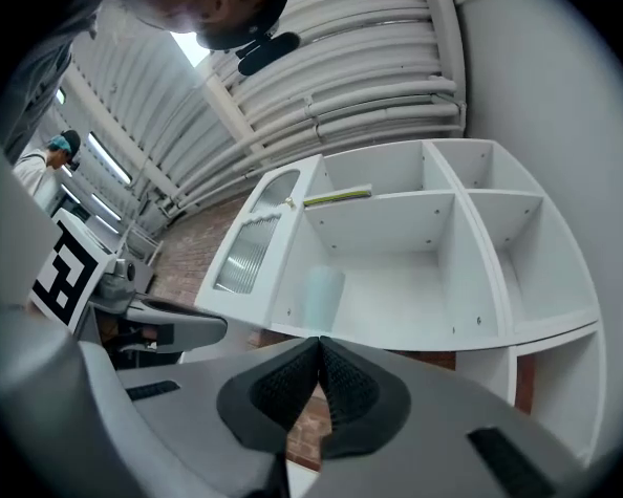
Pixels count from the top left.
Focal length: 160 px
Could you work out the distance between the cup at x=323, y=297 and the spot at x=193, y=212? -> 111.5 inches
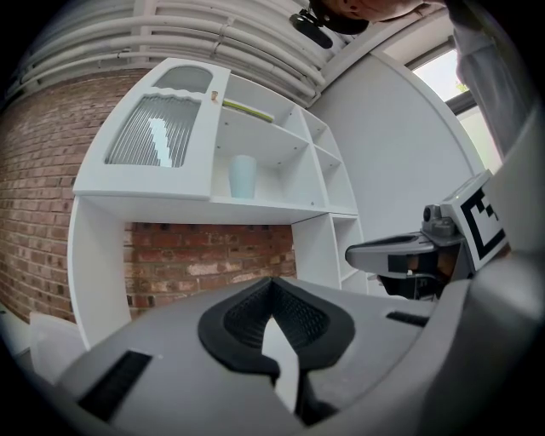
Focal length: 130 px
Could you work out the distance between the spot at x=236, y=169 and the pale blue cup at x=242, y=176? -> 1.1 inches
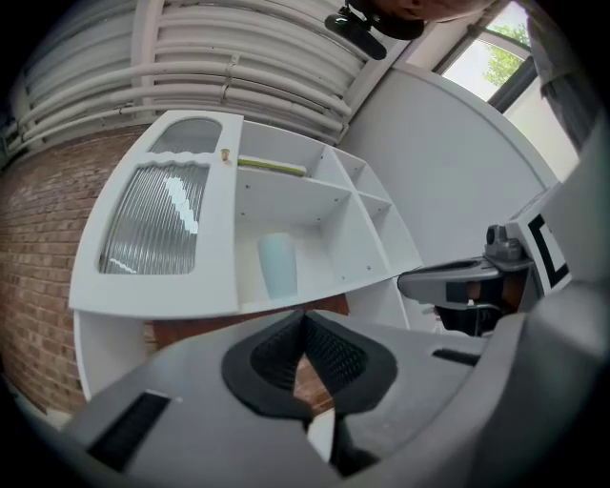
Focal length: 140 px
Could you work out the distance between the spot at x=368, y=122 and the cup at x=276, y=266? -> 59.5 inches
